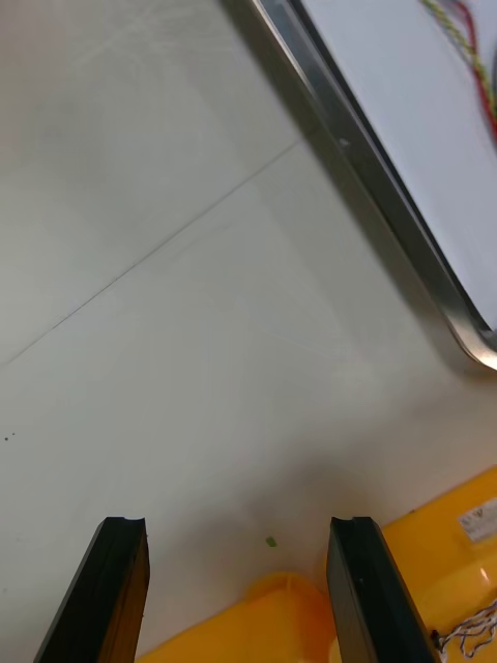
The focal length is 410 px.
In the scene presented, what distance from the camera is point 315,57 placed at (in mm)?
198

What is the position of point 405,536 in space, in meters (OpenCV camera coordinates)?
(0.099, 0.123, 0.243)

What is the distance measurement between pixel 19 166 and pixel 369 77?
0.609 feet

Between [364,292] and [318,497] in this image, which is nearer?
[364,292]

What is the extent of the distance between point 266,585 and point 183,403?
13.7cm

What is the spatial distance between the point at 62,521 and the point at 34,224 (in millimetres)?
188

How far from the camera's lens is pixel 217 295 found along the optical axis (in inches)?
8.96

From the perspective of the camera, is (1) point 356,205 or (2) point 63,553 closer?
(1) point 356,205

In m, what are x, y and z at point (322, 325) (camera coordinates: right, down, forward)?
(0.047, -0.003, 0.230)

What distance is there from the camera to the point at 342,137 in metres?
0.20

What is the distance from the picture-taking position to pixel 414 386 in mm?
236

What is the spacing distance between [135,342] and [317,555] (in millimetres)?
180

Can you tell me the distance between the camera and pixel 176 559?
0.876ft

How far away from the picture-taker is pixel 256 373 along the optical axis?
0.773ft

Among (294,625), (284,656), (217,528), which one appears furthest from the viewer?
(217,528)

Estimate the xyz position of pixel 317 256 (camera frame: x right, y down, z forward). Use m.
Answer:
(0.042, -0.040, 0.221)

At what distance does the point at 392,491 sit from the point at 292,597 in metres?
0.09

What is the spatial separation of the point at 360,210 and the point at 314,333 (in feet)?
0.23

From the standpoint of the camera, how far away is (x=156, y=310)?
0.754ft

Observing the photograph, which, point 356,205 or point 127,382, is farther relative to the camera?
point 127,382

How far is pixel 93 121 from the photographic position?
210mm

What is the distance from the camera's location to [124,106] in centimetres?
20.8

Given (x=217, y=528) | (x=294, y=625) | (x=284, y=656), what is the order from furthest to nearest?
(x=217, y=528) → (x=294, y=625) → (x=284, y=656)
